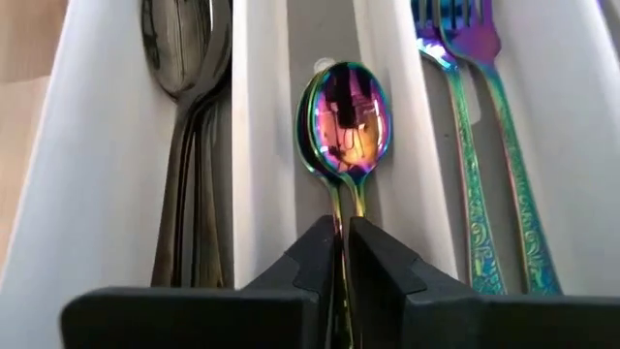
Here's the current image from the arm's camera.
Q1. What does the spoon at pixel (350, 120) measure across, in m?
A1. ~0.028 meters

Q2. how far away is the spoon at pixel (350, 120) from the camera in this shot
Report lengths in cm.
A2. ~11.2 centimeters

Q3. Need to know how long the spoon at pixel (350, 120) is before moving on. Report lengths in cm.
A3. ~4.6 centimeters

